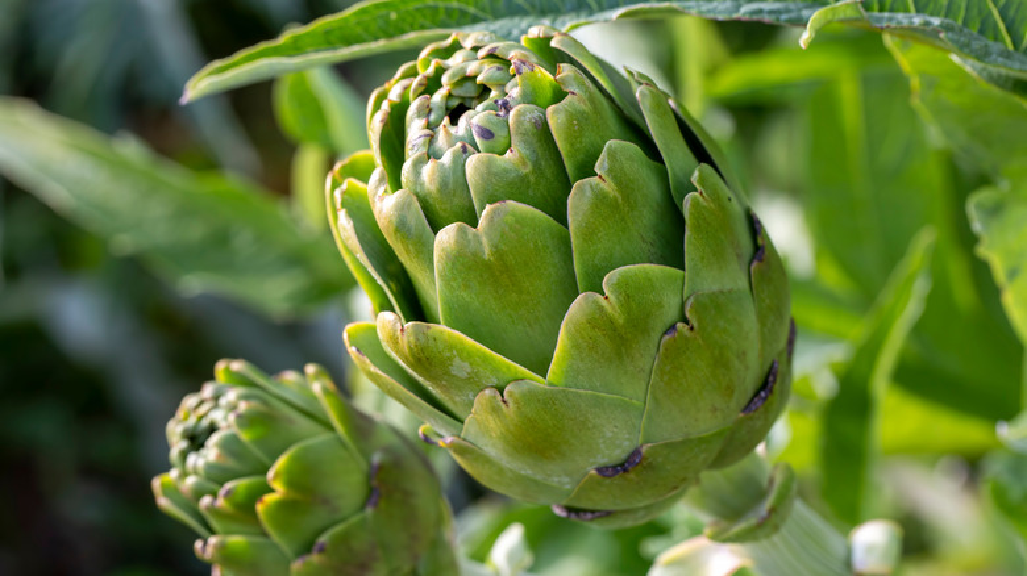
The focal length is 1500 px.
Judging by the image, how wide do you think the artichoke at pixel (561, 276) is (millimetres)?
The breadth of the artichoke at pixel (561, 276) is about 104 millimeters.

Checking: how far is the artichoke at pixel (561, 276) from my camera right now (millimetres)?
The depth of the artichoke at pixel (561, 276) is 312 millimeters.

